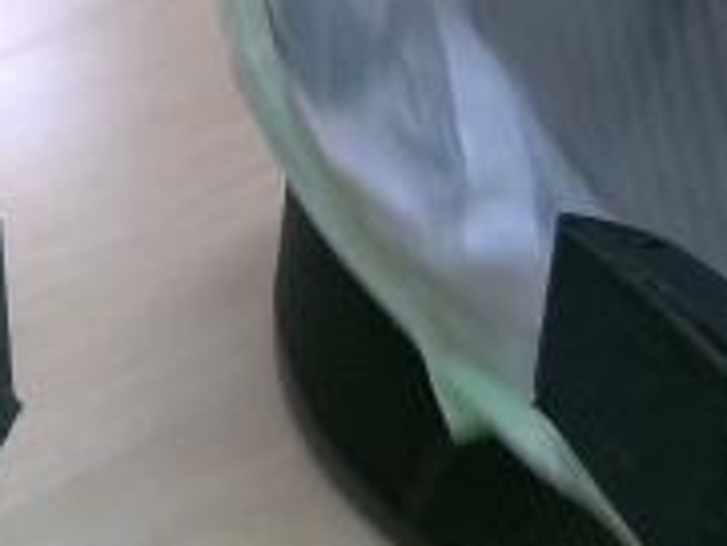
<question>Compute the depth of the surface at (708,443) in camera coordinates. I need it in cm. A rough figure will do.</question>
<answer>Approx. 8 centimeters.</answer>
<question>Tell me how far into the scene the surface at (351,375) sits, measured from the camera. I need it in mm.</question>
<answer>Approx. 253 millimeters.</answer>
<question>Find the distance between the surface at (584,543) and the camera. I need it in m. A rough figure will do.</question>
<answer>Approx. 0.23 meters.</answer>
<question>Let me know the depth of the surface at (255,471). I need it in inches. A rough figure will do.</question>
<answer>Approx. 10 inches.</answer>
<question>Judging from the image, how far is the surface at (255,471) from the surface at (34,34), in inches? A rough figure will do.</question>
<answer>Approx. 10 inches.</answer>
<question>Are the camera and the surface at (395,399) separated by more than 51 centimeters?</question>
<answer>No.</answer>
